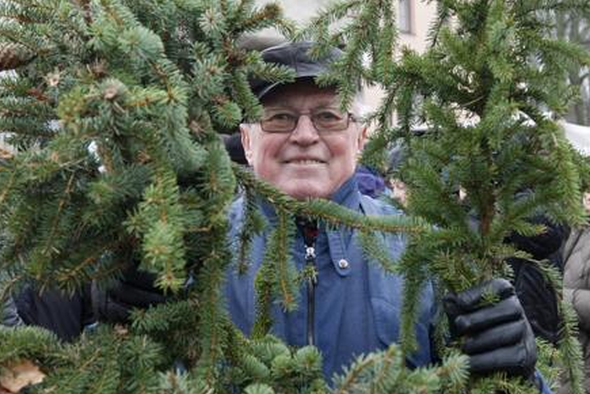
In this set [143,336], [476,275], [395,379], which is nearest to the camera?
[395,379]

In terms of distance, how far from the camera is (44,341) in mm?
1572

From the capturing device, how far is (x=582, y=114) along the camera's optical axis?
1241 inches

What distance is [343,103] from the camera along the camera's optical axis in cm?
199

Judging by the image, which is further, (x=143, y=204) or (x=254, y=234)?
(x=254, y=234)

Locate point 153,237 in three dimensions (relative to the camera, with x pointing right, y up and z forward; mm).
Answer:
(-198, -56, 1318)

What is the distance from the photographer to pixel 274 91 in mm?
2427

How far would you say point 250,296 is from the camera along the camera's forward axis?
242 centimetres

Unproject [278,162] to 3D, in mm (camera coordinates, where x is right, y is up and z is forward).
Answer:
(-43, 91, 2470)

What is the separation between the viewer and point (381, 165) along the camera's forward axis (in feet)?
7.13

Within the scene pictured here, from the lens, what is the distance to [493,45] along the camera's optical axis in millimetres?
1807

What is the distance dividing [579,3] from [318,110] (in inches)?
29.2

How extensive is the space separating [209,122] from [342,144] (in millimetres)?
924

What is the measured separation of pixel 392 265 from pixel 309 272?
282 mm

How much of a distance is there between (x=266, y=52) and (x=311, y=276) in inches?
21.9

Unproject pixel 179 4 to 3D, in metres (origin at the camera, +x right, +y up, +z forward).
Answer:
(-0.20, 0.33, 1.62)

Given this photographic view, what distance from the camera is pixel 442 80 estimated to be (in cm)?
188

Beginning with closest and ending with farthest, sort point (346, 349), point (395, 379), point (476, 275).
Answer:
1. point (395, 379)
2. point (476, 275)
3. point (346, 349)

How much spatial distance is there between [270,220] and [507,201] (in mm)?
489

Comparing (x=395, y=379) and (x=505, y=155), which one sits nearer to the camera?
(x=395, y=379)

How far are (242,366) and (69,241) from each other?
36 centimetres

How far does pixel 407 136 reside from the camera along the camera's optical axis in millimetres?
2076
